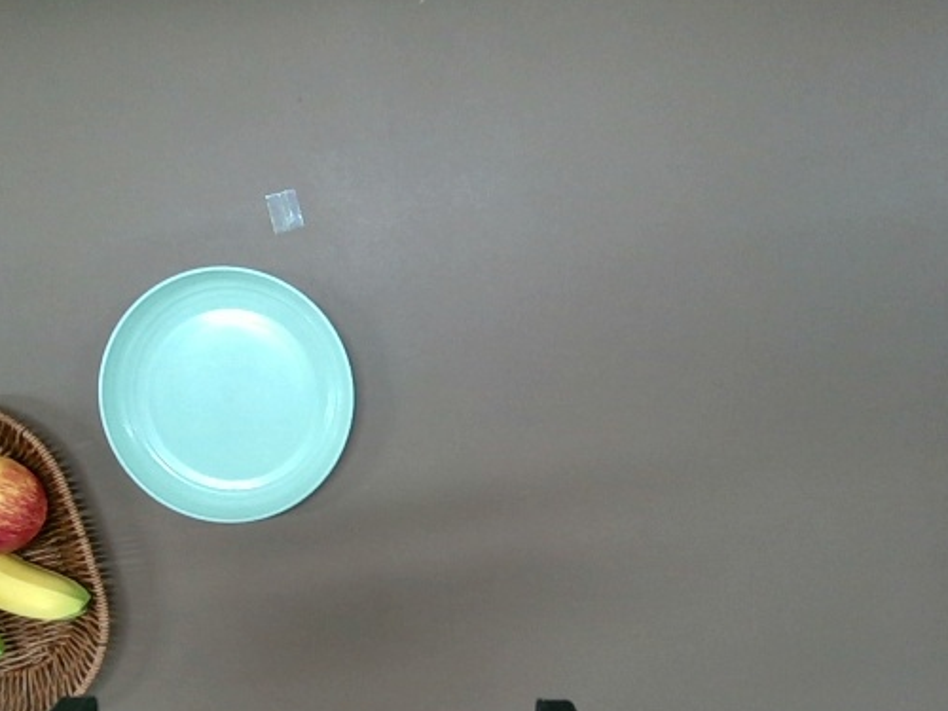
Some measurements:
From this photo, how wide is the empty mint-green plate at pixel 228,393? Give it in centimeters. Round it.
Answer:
Somewhere near 20 cm.
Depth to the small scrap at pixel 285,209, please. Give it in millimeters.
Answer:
569 mm or so.
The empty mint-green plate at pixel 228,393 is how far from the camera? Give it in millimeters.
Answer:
The camera is 583 mm from the empty mint-green plate at pixel 228,393.
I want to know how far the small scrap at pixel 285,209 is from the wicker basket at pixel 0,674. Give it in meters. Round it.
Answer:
Approximately 0.45 m.
